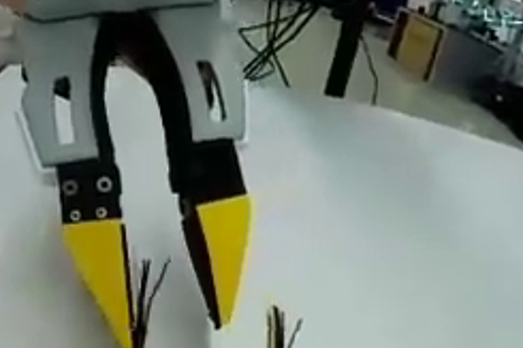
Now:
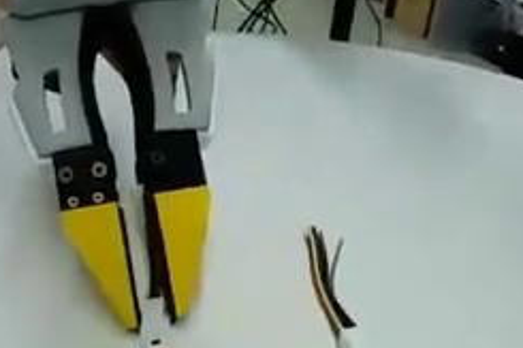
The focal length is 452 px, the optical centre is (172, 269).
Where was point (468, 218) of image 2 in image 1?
[430, 294]
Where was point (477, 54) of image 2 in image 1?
[474, 101]
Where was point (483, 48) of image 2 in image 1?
[481, 94]
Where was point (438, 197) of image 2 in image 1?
[405, 271]
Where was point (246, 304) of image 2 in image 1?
out of view
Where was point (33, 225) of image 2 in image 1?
[25, 267]
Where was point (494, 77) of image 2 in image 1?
[483, 140]
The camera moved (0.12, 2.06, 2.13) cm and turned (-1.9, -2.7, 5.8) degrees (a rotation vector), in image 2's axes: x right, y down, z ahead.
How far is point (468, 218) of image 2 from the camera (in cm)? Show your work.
In image 1: (430, 294)
Lens distortion: too large to triangulate
Depth by eye ~ 22.8 cm
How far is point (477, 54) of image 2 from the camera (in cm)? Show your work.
In image 1: (474, 101)
Lens distortion: too large to triangulate
Depth by eye ~ 351.8 cm
